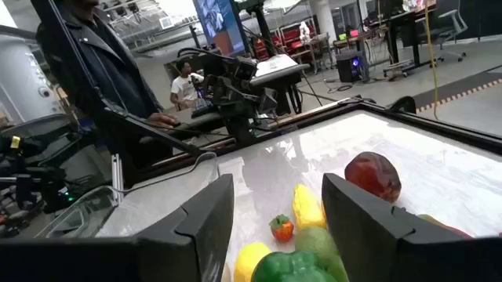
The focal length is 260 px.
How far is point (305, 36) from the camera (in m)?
5.301
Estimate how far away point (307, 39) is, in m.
5.338
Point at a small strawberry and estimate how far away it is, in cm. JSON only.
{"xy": [281, 225], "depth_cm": 35.2}
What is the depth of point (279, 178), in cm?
53.6
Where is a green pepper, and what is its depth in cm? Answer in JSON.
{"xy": [295, 266], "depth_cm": 20.6}
